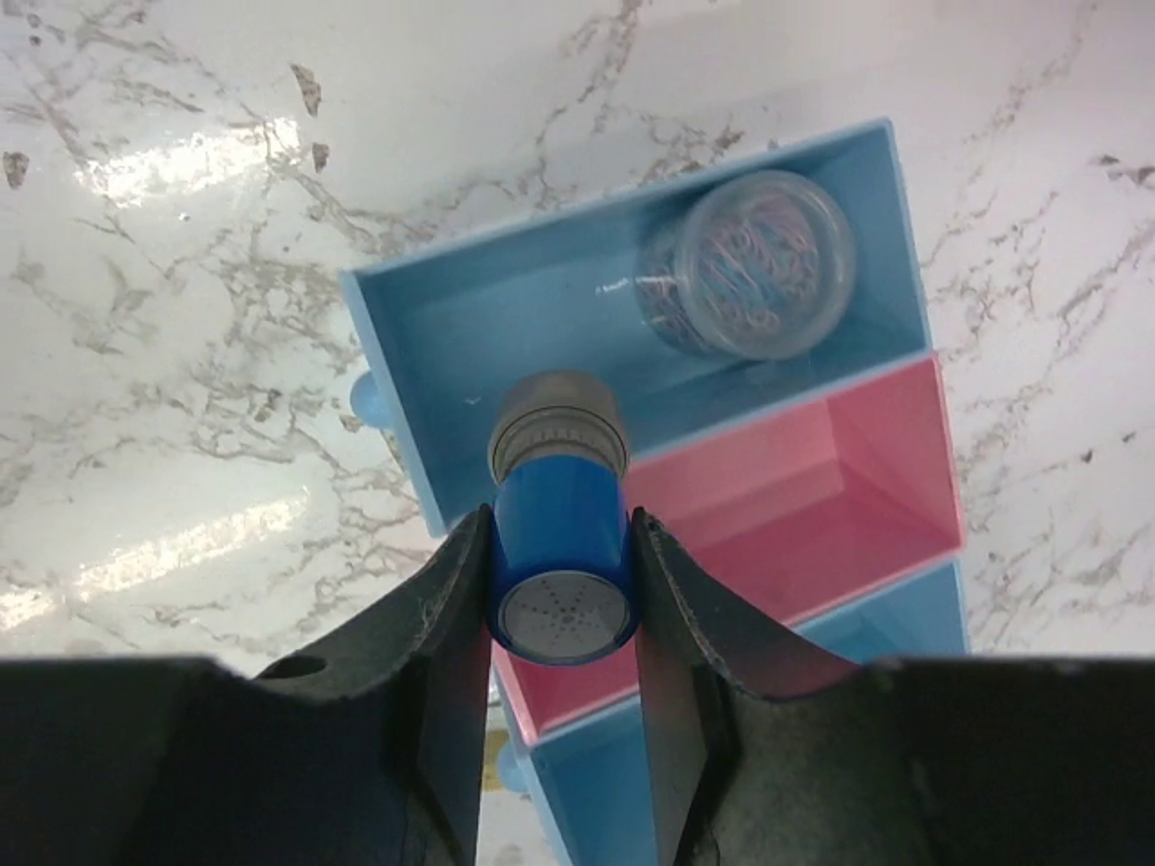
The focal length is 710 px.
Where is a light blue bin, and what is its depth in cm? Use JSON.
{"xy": [459, 320], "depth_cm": 25.8}
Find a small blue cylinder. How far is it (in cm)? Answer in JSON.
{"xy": [563, 608], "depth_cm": 11.7}
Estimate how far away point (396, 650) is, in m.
0.080
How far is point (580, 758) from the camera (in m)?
0.301
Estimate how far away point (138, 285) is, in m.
0.231
